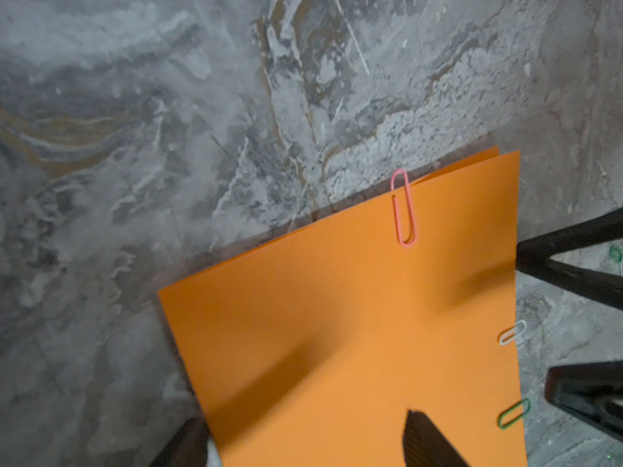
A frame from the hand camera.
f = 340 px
[request] quick check: the red paperclip at (405, 243) left or right of the tool tip
[reply] right
[request] Distance the end effector must still advance to draw even with the green paperclip at (525, 401)? A rough figure will do.
[reply] 7 cm
[request] Would you say the green paperclip at (525, 401) is left or right of the gripper?
[reply] right
[request] how much further forward from fingertips to the red paperclip at (405, 243)
A rough figure will do.
[reply] 5 cm
